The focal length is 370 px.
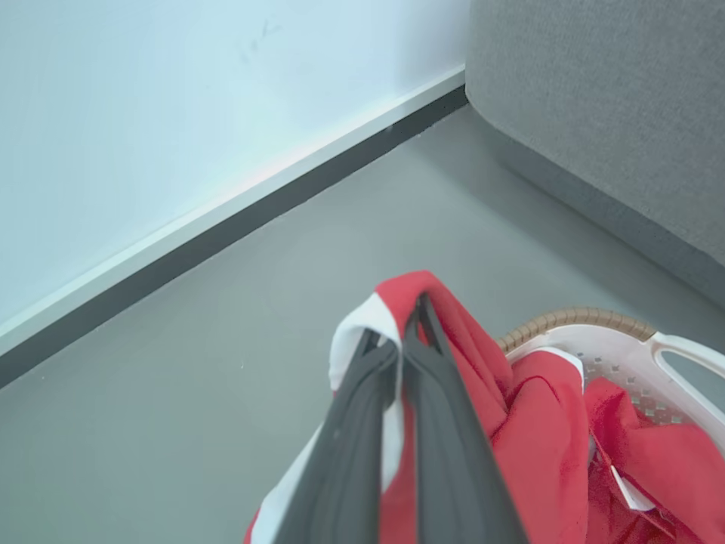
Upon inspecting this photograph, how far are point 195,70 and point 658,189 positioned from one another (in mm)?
422

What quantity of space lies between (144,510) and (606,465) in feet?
1.218

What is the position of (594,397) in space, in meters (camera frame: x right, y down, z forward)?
(0.158, 0.085, 0.227)

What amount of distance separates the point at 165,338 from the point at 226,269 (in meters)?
0.101

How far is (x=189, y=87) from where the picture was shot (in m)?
0.357

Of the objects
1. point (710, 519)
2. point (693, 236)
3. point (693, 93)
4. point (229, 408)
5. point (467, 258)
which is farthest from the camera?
point (467, 258)

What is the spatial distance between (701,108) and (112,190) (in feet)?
1.648

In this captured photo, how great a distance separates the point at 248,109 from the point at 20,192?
0.705 feet

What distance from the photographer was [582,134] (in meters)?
0.309

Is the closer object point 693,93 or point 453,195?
point 693,93

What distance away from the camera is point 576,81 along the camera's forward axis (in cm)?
29.1

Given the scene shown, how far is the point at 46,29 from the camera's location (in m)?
0.277

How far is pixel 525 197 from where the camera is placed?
1.534 ft

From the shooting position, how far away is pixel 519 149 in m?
0.383

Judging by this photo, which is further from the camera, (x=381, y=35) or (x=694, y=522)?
(x=381, y=35)

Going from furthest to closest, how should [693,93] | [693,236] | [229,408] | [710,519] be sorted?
1. [229,408]
2. [693,236]
3. [693,93]
4. [710,519]

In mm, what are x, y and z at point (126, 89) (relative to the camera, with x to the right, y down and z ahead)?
(-202, -157, 330)

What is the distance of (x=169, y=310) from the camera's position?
0.426 metres

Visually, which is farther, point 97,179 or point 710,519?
point 97,179

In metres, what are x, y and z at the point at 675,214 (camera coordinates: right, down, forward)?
(0.262, -0.049, 0.275)

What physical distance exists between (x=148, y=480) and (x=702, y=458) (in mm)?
426

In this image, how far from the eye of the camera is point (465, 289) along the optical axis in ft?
1.337

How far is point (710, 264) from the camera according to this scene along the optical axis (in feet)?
0.896
